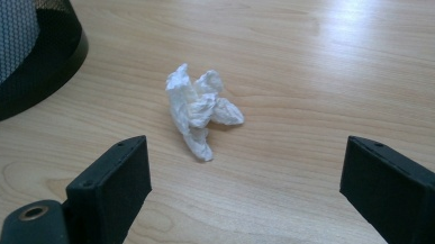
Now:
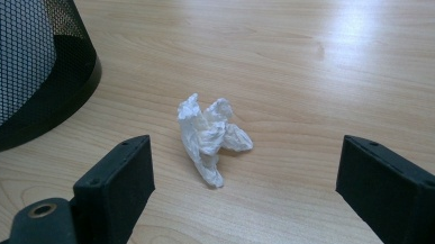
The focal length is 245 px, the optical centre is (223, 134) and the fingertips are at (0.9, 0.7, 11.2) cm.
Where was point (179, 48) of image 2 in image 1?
[169, 24]
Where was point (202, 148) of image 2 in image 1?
[191, 121]
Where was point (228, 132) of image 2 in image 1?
[218, 105]
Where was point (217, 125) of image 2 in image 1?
[207, 96]
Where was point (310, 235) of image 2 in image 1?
[300, 207]
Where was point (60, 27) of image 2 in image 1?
[42, 1]
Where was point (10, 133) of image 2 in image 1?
out of view
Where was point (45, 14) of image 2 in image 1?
out of view
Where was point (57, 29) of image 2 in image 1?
[40, 3]
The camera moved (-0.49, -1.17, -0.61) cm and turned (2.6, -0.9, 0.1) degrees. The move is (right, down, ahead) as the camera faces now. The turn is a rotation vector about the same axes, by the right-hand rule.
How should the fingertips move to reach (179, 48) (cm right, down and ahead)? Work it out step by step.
Match in image 1: (169, 24)
Lens distortion: small, but the point shifts too little to triangulate reliably
Depth ≈ 30.3 cm
Right of the camera = (x − centre x) × depth / focal length = (179 − 223) × 30.3 / 245 = -5.4 cm
Down from the camera = (y − centre y) × depth / focal length = (48 − 134) × 30.3 / 245 = -10.6 cm
Offset = (right, down, depth) − fingertips = (-5.4, -10.6, 30.3) − (0.9, 0.7, 11.2) = (-6.3, -11.3, 19.1) cm
If I closed now, would that point be between the fingertips? no
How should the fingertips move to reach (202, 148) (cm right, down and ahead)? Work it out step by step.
Match in image 1: (191, 121)
Lens distortion: small
With the camera's turn undone = (191, 121) rotated by (-2.6, 0.9, -0.1) degrees = (195, 132)
Shift in y = 132 − 148 = -16 px
Pixels from centre = 132 − 134 = -2 px
Depth = (focal length × move down − pixels from centre × move ahead) / shift = (245 × (-1.17) − (-2) × (-0.61)) / (-16) = (-286.65 − 1.22) / (-16) = -287.87 / (-16) = 18.0 cm
Right of the camera = (x − centre x) × depth / focal length = (202 − 223) × 18.0 / 245 = -1.5 cm
Down from the camera = (y − centre y) × depth / focal length = (148 − 134) × 18.0 / 245 = 1.0 cm
Offset = (right, down, depth) − fingertips = (-1.5, 1.0, 18.0) − (0.9, 0.7, 11.2) = (-2.4, 0.3, 6.8) cm
If I closed now, would that point be between the fingertips? no
